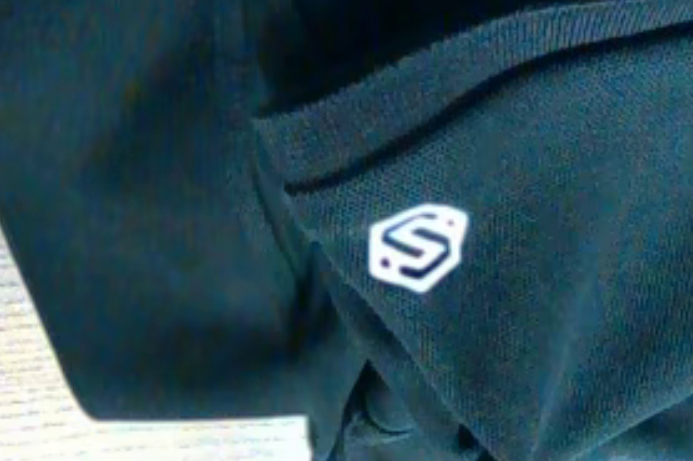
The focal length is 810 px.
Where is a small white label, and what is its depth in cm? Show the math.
Pixel: (415, 242)
Edges: (370, 249), (459, 249)
Apparent size = 459 - 370 = 89 px
True size ≈ 1.7 cm
Depth = focal length * true size / apparent size = 810 * 1.7 / 89 = 15.5 cm
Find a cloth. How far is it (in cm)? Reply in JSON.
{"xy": [569, 123], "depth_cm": 14.6}
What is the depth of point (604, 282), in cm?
16.1
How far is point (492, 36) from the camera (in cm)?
13.7
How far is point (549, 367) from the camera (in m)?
0.163
